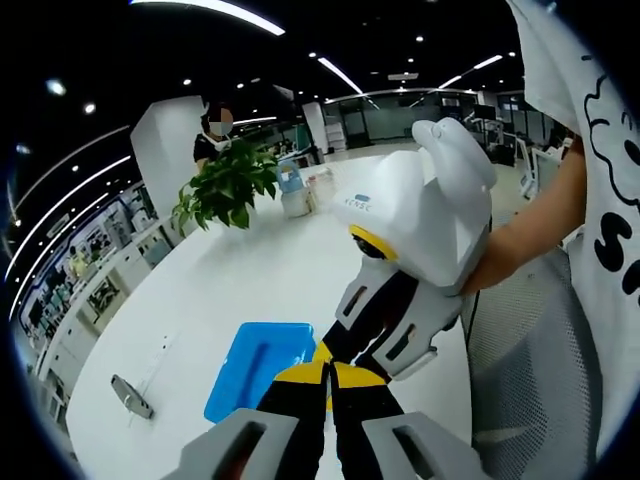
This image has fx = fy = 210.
Operator: How far away from the viewer does pixel column 236, row 156 sit?
Robot: About 54.7 centimeters.
Operator: What's the camera's distance to the potted plant @ column 225, row 185?
Robot: About 49.5 centimeters.
Operator: Which would the camera see as farther away: pixel column 251, row 267 or pixel column 195, row 250?
Robot: Pixel column 195, row 250.
Operator: If I'm looking through this camera, how far away is pixel column 235, row 311?
Robot: About 40.3 centimeters.
